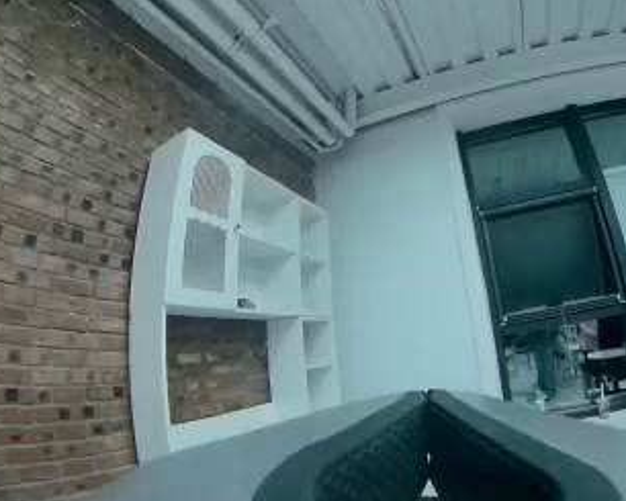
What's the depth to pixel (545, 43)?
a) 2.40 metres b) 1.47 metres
b
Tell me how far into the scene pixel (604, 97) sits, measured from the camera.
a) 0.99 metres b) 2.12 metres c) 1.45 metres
c
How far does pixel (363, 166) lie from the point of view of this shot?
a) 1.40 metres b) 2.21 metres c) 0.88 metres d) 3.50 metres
b
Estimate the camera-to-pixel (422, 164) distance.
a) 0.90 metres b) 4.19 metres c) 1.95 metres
c
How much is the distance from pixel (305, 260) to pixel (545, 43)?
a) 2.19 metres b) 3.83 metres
a
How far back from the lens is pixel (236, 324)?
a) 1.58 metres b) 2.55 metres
a
